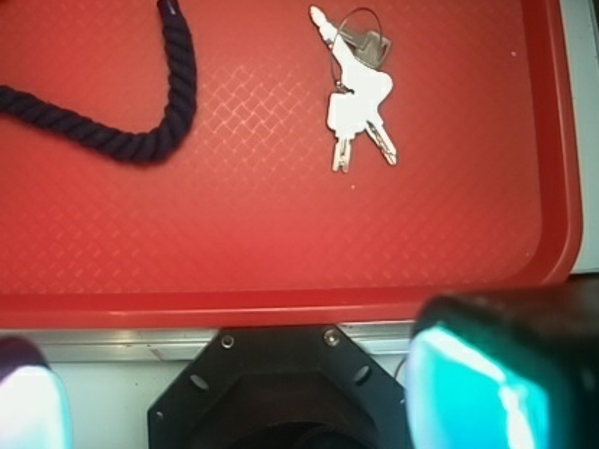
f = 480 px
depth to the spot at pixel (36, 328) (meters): 0.265
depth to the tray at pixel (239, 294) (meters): 0.290
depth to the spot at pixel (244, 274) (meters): 0.292
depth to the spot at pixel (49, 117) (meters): 0.269
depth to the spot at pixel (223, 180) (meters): 0.291
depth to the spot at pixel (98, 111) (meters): 0.280
